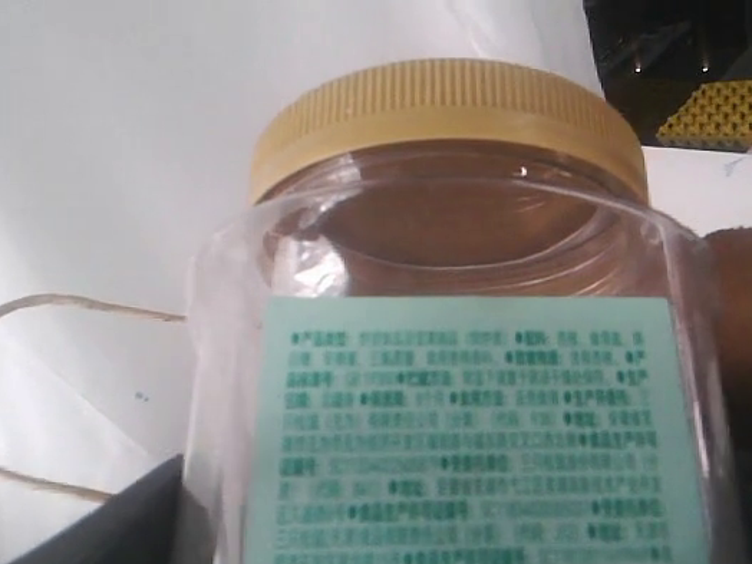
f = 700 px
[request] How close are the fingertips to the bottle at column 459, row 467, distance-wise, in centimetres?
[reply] 4.3 cm.
